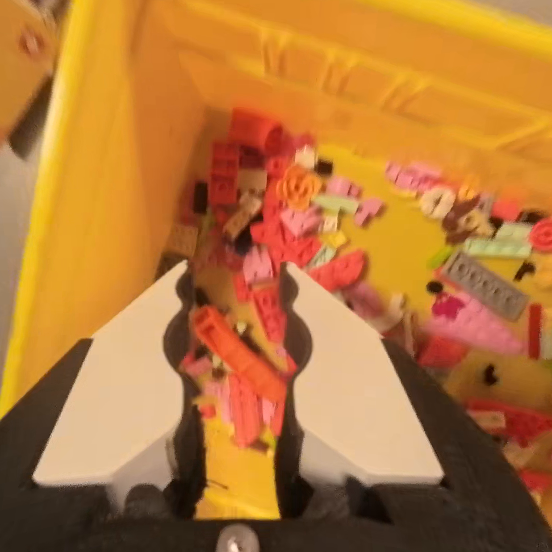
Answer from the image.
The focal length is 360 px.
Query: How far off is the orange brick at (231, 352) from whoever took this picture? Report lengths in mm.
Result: Close to 202 millimeters.
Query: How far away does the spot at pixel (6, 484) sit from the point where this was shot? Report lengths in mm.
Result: I'd say 54 millimeters.
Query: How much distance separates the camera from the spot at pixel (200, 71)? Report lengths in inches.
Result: It's 6.4 inches away.
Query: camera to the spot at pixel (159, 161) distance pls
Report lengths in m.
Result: Depth: 0.166 meters.
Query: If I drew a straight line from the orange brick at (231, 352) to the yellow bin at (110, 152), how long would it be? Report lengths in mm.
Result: That's roughly 120 millimeters.
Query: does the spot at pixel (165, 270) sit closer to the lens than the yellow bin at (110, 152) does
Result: No.
